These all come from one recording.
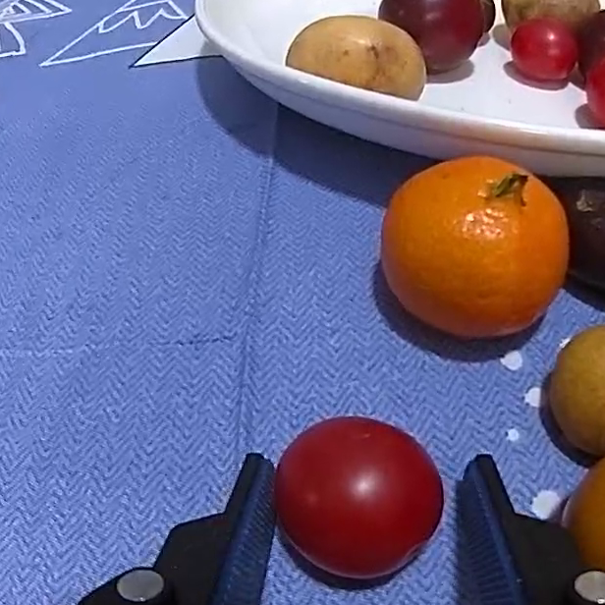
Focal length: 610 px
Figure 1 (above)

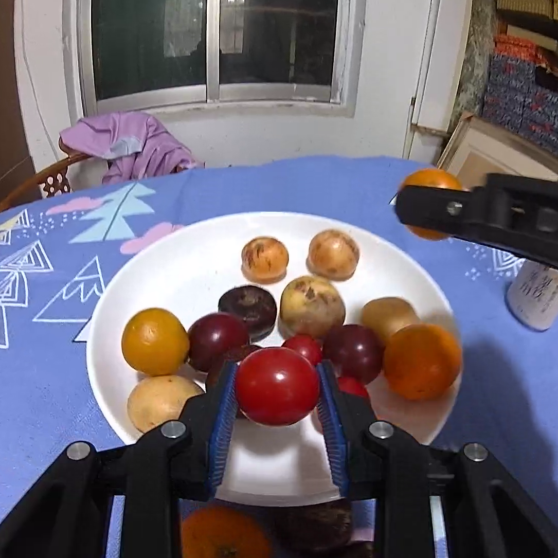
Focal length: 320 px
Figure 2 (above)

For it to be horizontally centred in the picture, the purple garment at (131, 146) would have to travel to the right.
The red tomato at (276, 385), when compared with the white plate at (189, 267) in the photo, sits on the right.
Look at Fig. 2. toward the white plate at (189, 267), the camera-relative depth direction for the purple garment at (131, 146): closer
